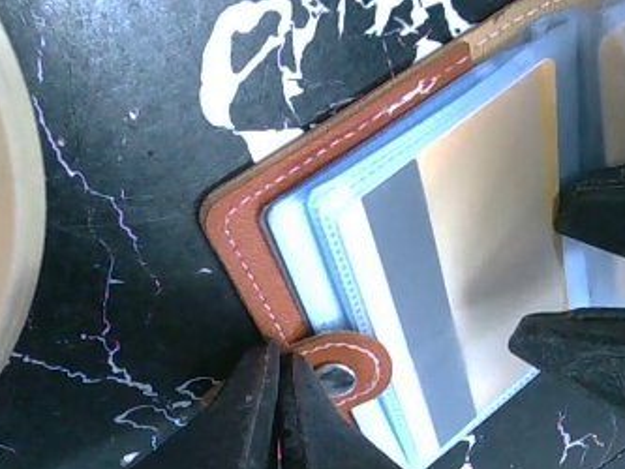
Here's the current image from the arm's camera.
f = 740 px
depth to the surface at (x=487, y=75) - 13.5 cm
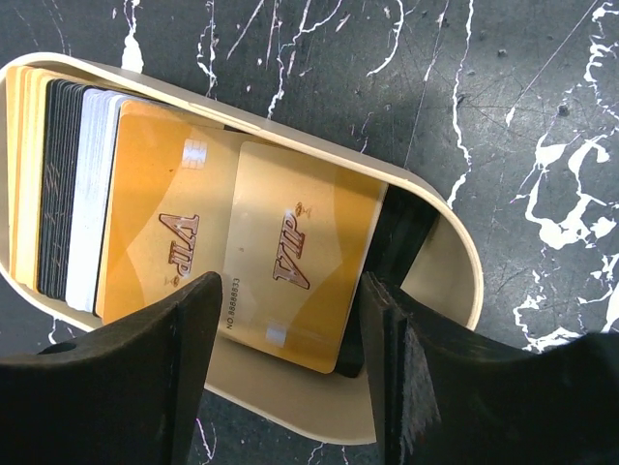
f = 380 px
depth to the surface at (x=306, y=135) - 14.7 cm
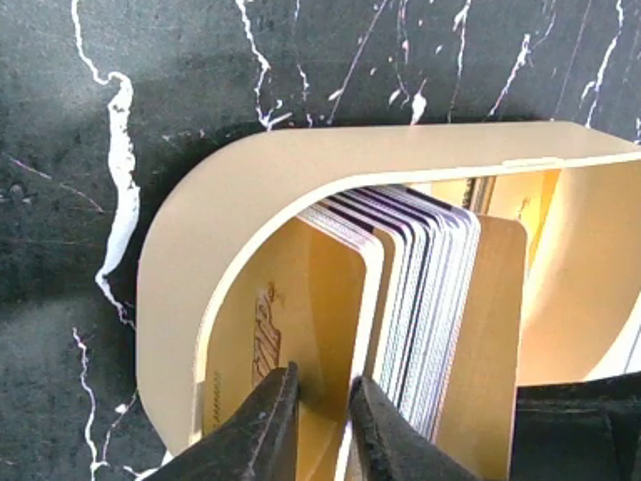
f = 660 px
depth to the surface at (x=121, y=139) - 15.1 cm
